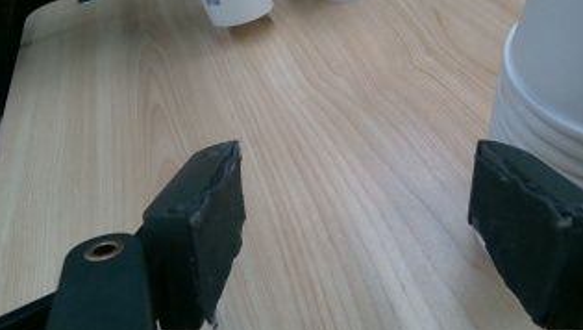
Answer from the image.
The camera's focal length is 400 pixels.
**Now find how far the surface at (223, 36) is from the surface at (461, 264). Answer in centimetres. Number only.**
27

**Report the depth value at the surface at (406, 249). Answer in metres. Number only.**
0.19

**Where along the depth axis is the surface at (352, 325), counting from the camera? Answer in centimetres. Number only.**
18

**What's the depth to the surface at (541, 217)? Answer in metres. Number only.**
0.07

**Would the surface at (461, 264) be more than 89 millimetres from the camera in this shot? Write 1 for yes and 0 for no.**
1

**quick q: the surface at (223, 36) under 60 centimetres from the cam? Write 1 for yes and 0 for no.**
1

